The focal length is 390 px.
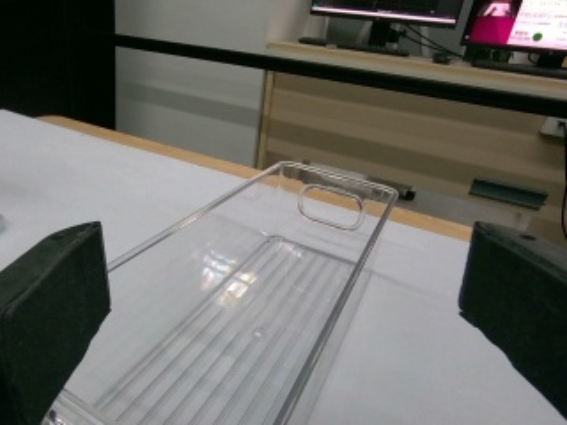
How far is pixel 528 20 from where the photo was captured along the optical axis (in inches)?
55.85

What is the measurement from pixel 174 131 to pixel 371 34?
970mm

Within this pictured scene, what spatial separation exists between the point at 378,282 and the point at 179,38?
146.3 cm

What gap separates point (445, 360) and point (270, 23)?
4.451ft

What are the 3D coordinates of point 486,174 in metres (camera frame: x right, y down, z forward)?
(0.658, -0.124, 1.314)

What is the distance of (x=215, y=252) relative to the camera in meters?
0.259

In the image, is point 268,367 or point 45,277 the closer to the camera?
point 45,277

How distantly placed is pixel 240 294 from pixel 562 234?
53.67 inches

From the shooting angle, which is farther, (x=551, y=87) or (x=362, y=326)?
(x=551, y=87)

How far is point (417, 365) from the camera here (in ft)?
0.782

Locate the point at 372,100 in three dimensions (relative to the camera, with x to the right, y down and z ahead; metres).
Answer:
(0.304, -0.387, 1.354)

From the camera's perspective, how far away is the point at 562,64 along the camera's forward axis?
150.5 cm

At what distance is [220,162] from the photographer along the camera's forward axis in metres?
0.586

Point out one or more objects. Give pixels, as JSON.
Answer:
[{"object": "clear plastic tray", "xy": [256, 300]}]

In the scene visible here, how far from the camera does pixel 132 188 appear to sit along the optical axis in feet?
1.347

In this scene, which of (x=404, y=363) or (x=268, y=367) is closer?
(x=268, y=367)

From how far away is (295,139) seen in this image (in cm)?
152.8

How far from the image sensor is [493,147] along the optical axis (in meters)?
1.275
